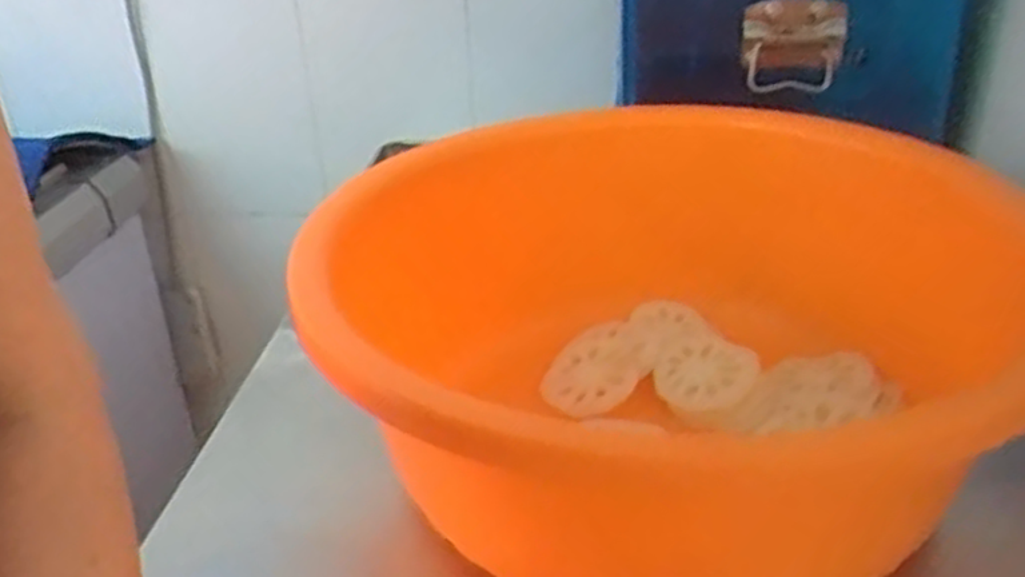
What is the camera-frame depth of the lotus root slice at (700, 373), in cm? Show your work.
Opposite edges: (652, 373), (760, 373)
Real size across the view ≈ 7.5 cm
Apparent size = 760 - 652 = 108 px
Focal length ≈ 910 px
Distance from the camera = focal length * real size / apparent size = 910 * 7.5 / 108 = 63.2 cm
